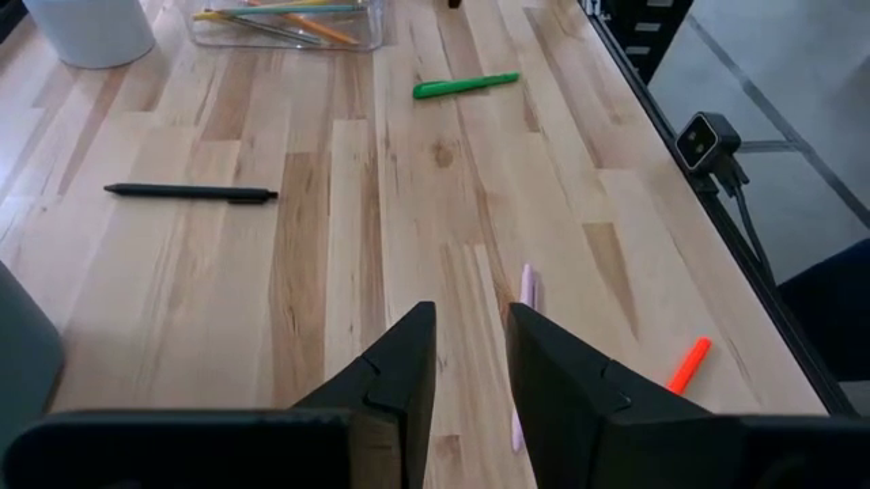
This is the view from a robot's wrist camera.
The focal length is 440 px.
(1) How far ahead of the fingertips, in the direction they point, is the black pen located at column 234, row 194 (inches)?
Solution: 11.1
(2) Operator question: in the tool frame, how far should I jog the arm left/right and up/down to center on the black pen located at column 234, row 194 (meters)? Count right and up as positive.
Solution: -0.190, -0.033
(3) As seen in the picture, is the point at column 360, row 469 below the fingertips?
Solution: yes
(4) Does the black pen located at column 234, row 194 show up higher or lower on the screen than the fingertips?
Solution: higher
